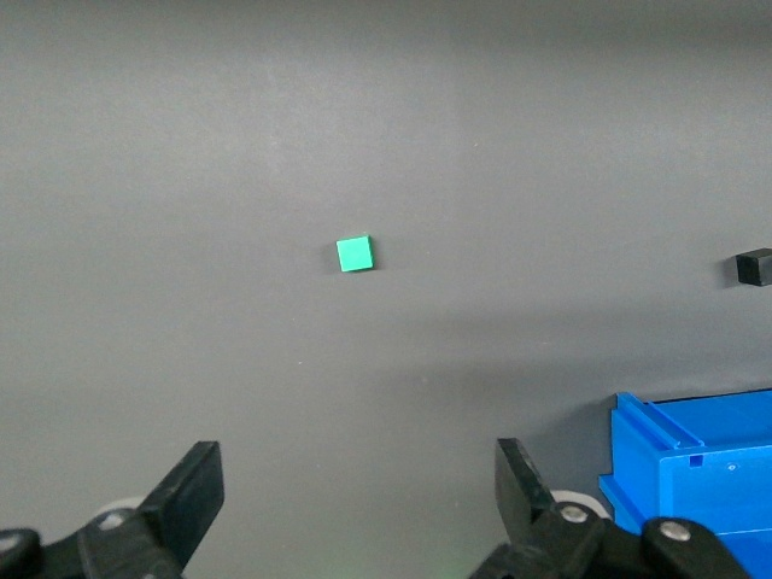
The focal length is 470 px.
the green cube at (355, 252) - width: 3.8 cm
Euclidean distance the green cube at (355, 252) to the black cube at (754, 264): 47.1 cm
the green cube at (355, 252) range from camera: 54.5 cm
